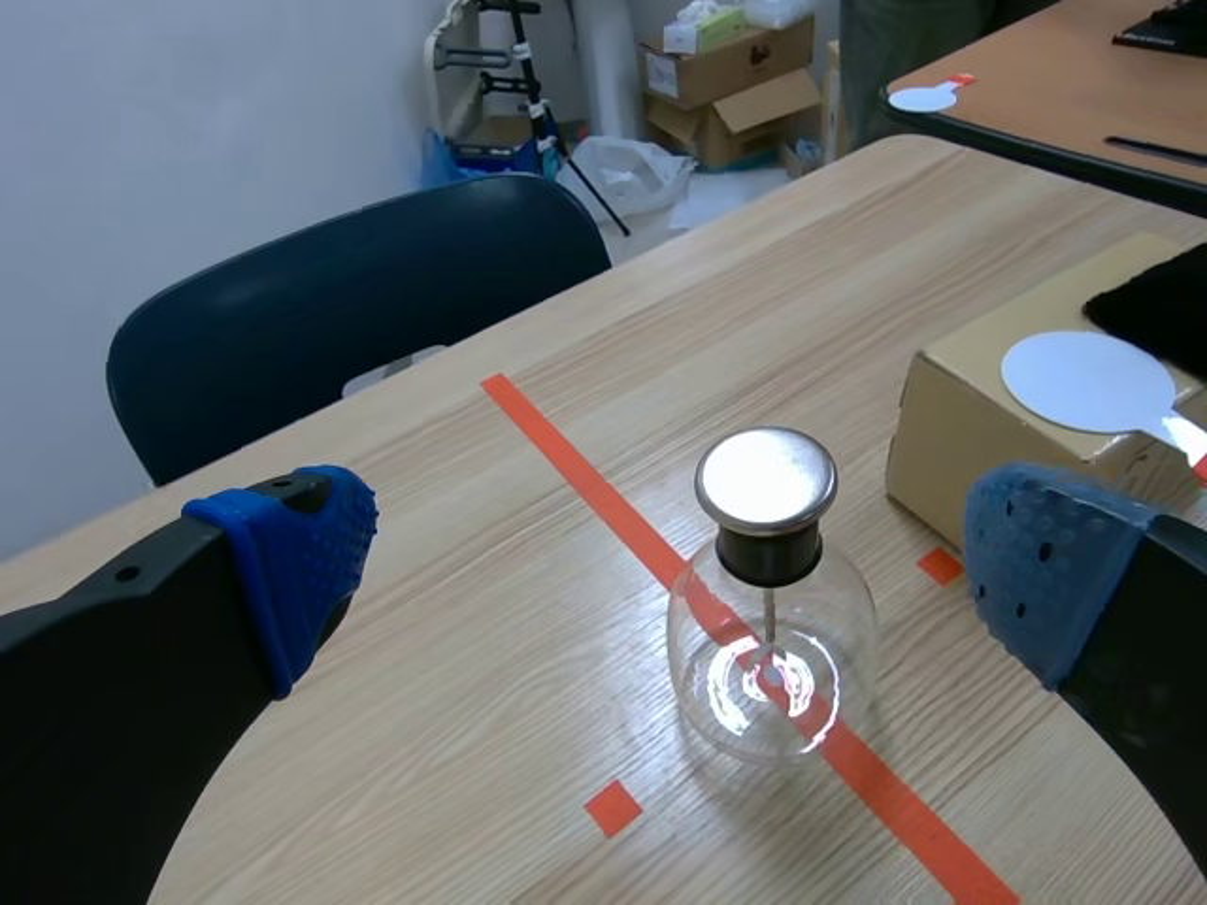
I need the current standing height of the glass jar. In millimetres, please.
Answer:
~153 mm
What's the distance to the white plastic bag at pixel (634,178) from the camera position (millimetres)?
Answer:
~1967 mm
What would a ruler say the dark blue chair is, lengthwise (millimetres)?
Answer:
~410 mm
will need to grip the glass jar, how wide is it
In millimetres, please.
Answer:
~82 mm
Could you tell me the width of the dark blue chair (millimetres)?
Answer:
~130 mm
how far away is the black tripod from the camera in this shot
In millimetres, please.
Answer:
~1880 mm
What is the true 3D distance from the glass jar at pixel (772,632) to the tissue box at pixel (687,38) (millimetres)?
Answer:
~2040 mm
